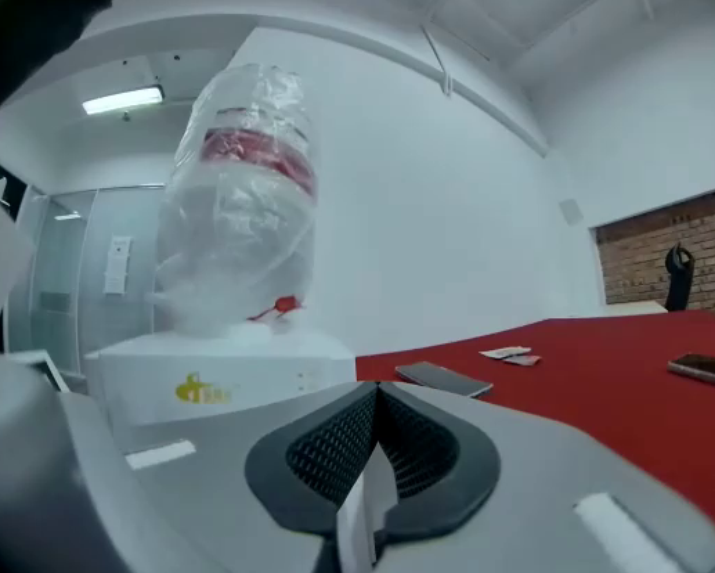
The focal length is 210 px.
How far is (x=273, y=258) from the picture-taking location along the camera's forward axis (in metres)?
0.245

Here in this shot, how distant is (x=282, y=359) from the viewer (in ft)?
0.624

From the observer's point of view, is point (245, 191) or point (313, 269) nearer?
point (245, 191)

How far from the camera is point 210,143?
208 mm

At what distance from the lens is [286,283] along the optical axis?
0.904 feet

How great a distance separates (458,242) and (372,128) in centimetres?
47.4

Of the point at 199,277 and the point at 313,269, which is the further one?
the point at 313,269

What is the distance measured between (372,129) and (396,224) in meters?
0.339

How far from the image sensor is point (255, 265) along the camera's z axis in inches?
9.20

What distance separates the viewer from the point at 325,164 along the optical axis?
507mm

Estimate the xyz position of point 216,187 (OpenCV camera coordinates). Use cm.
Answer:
(-16.4, -11.0, 20.4)

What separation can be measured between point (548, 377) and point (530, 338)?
33.5 centimetres

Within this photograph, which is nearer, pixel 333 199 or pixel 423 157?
pixel 333 199

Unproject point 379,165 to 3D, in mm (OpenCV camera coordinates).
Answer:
(61, -360, 561)

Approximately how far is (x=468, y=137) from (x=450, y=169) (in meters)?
0.290

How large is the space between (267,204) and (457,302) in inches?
22.70

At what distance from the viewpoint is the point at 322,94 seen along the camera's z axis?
0.525 metres

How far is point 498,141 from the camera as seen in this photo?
824 mm

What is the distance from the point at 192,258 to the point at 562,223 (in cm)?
180.0

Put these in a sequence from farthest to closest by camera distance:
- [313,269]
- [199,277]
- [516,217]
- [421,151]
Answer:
[516,217]
[421,151]
[313,269]
[199,277]

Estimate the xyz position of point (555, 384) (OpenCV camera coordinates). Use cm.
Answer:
(27.8, 14.7, 21.0)

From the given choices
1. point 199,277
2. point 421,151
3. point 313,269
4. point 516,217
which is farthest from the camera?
point 516,217

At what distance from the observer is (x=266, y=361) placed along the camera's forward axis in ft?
0.607
